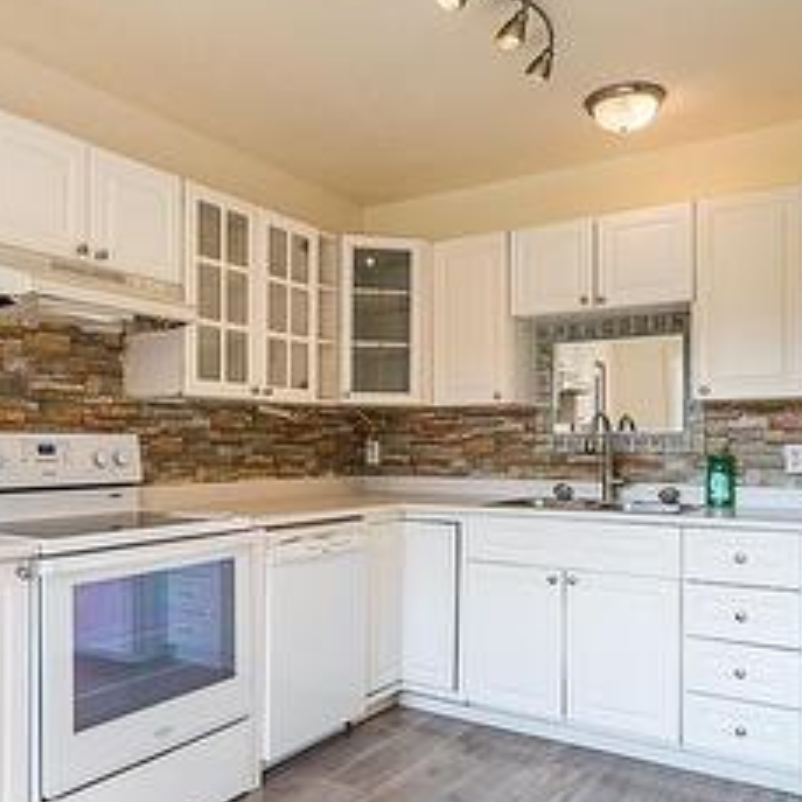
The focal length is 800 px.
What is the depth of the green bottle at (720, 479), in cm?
325.4
